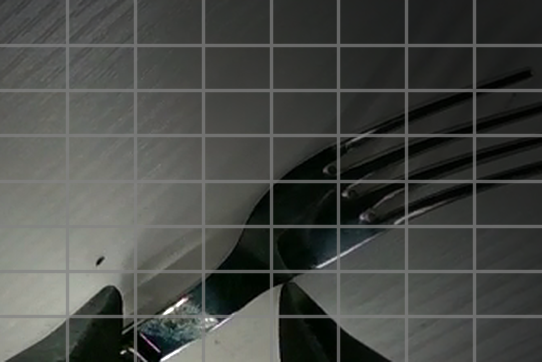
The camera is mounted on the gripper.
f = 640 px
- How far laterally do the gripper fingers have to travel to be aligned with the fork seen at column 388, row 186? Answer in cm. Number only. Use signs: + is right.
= 4.1
